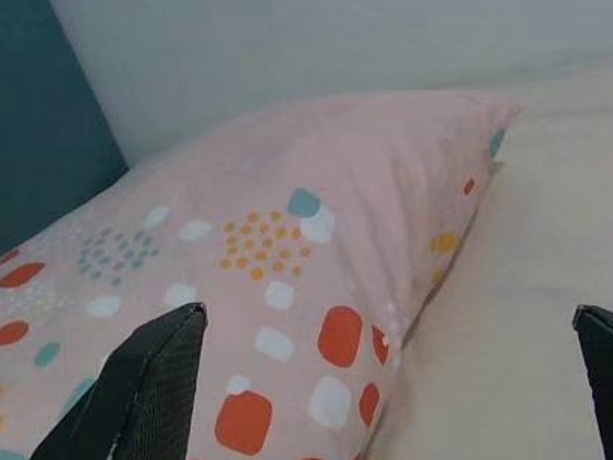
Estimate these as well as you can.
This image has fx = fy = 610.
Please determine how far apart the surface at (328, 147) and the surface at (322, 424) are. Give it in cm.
It comes to 21.6 centimetres.
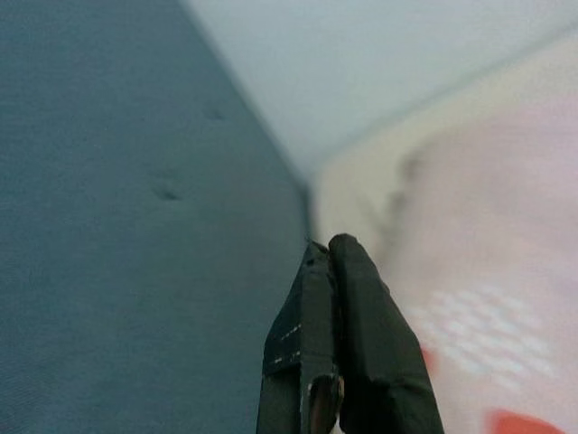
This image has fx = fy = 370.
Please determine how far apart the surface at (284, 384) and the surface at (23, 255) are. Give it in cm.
It comes to 18.8 centimetres.
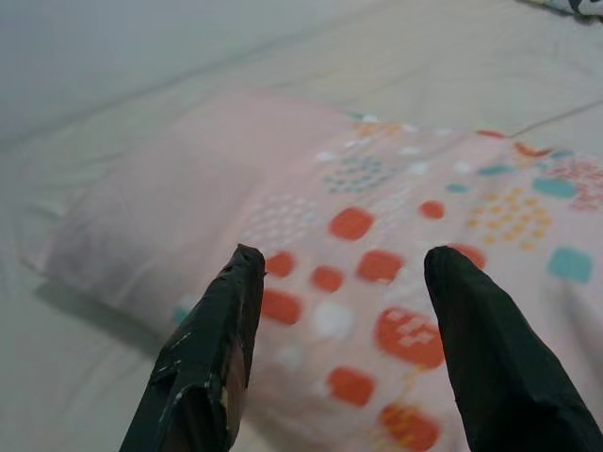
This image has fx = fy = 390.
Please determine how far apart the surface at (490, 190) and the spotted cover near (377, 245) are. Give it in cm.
It comes to 10.6 centimetres.
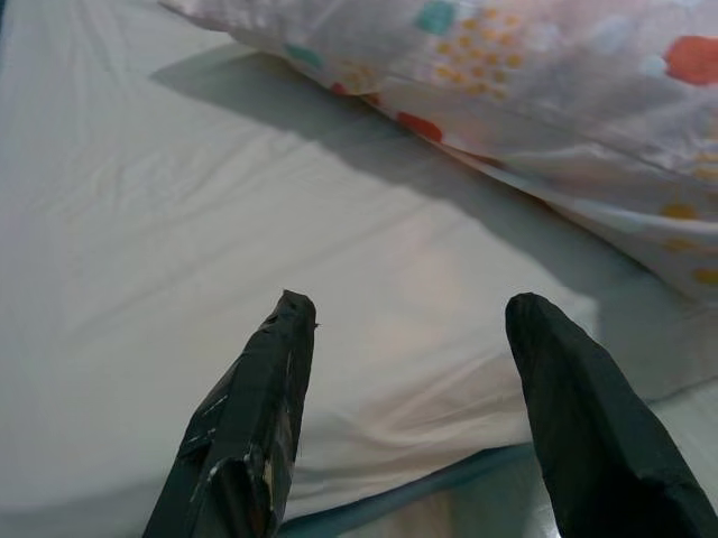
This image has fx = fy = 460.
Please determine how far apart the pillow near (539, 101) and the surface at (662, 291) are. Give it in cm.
It comes to 15.6 centimetres.
